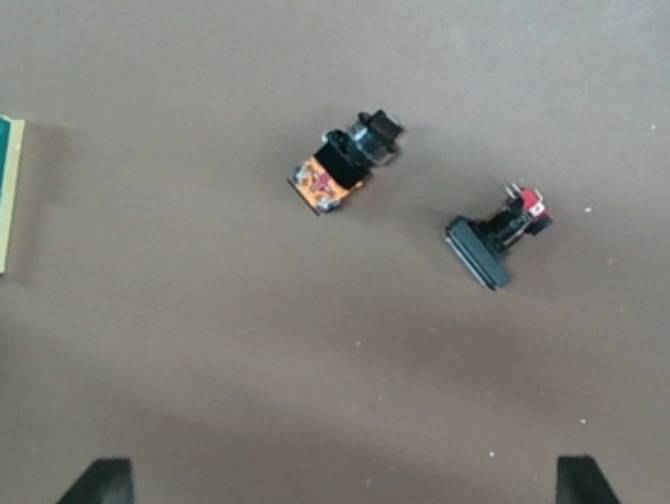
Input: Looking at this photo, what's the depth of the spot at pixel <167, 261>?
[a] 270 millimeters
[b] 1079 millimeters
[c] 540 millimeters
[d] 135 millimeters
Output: [c] 540 millimeters
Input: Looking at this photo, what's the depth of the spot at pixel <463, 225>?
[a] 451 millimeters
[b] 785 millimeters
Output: [a] 451 millimeters
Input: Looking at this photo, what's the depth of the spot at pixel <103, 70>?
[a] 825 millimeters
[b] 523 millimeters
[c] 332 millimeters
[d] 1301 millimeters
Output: [b] 523 millimeters
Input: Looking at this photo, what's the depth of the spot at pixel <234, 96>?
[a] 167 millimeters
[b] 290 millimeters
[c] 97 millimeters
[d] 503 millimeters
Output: [d] 503 millimeters
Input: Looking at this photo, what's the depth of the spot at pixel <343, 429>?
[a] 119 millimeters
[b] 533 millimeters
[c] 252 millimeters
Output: [b] 533 millimeters
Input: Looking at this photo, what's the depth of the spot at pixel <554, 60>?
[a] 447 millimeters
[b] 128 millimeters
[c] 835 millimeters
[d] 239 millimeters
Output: [a] 447 millimeters
